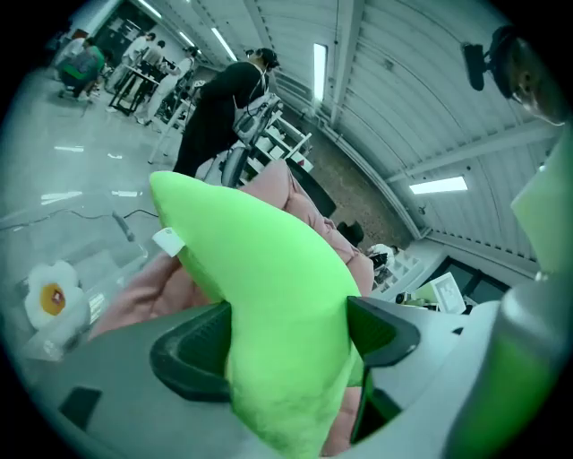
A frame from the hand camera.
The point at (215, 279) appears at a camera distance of 0.09 metres.
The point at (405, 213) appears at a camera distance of 2.63 metres.
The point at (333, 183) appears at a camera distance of 3.16 metres.
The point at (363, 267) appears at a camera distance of 0.54 metres.
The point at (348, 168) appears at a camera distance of 3.03 metres.
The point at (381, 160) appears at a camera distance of 2.47 metres.
